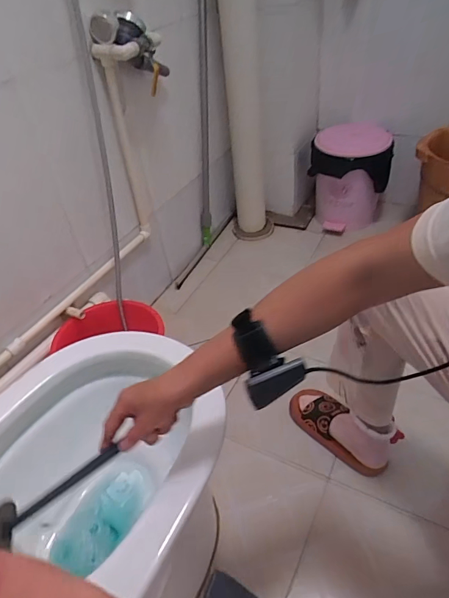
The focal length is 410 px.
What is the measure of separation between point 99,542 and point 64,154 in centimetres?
80.1

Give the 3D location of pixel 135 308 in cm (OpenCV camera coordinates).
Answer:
(-22.9, 2.5, 106.6)

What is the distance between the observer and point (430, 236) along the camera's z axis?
14.20 inches

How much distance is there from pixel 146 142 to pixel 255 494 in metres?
0.964

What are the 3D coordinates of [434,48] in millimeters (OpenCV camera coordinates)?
(735, -878, 1447)

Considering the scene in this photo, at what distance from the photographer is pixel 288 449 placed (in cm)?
92.8

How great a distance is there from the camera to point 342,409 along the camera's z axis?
3.045 ft

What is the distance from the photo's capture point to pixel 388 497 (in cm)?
83.1

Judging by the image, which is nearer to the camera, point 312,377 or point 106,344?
point 106,344

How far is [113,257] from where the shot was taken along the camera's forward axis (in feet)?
3.667

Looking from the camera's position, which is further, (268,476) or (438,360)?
(268,476)

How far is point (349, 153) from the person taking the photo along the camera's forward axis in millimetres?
1441

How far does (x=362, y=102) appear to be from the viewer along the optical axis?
1.619m

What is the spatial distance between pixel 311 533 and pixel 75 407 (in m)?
0.516

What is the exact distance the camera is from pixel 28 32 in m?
0.789

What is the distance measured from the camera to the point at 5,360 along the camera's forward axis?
0.902m

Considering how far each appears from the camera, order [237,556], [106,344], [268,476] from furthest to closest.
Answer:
[268,476] > [237,556] > [106,344]

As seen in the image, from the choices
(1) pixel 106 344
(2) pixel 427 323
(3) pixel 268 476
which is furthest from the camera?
(3) pixel 268 476

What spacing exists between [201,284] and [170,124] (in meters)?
0.517

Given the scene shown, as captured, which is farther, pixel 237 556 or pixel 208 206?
pixel 208 206

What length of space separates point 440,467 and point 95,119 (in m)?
1.092

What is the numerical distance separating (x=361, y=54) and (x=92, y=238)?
47.29 inches

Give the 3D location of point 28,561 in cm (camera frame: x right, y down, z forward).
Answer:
(-14.8, 19.8, 31.3)
